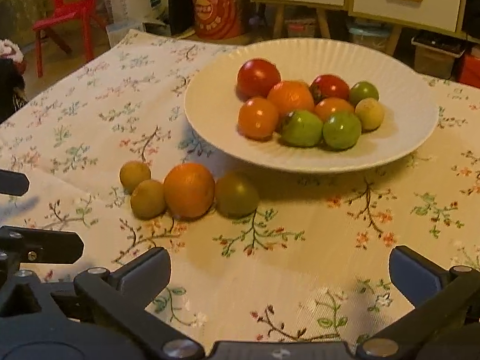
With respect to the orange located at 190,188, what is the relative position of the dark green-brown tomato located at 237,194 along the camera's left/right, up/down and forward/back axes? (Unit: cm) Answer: 3.0 centimeters to the right / 0.4 centimeters down / 0.4 centimeters forward.
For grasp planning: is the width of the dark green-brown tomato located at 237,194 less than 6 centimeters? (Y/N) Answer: Y.
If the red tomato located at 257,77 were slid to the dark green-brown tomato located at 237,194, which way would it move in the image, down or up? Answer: Down.
